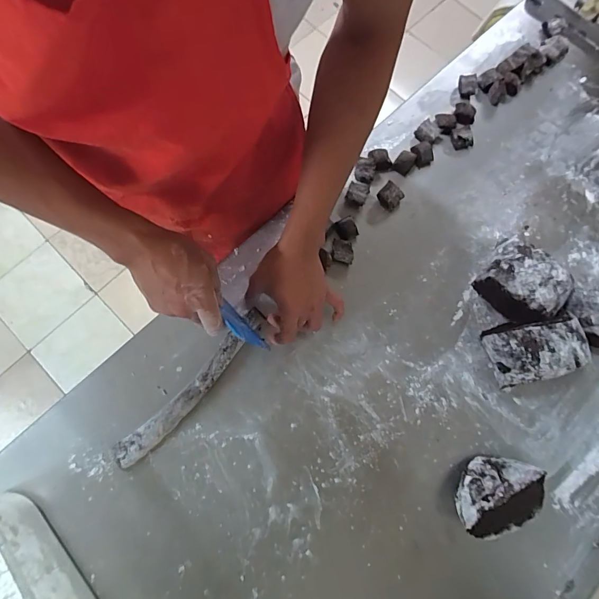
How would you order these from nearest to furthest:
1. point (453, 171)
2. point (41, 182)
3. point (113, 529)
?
point (41, 182) → point (113, 529) → point (453, 171)

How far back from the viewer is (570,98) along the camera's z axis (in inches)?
24.95

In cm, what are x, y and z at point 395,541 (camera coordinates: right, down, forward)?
(11.9, 30.0, 45.8)

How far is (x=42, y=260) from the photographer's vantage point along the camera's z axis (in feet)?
4.48

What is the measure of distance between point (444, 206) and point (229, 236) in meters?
0.33

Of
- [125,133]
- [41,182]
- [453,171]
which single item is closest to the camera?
[125,133]

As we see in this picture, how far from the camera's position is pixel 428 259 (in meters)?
0.55

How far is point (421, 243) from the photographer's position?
557mm

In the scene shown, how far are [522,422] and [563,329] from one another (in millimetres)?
136

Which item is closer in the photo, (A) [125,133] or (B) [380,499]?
(A) [125,133]

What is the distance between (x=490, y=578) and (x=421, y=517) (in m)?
0.11

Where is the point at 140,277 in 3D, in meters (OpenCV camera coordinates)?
(-0.166, -0.023, 0.385)

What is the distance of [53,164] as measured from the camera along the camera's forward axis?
33.2 cm

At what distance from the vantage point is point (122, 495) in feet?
1.53

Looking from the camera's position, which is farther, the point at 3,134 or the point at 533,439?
the point at 533,439

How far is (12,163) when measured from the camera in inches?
12.36

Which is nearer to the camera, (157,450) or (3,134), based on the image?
(3,134)

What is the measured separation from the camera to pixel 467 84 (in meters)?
0.61

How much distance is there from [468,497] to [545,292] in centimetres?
27.7

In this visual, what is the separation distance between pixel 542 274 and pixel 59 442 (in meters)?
0.67

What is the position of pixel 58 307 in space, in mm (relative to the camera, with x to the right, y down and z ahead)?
(-870, 28, 1330)

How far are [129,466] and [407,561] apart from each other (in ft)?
1.20

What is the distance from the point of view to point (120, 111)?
0.25 metres
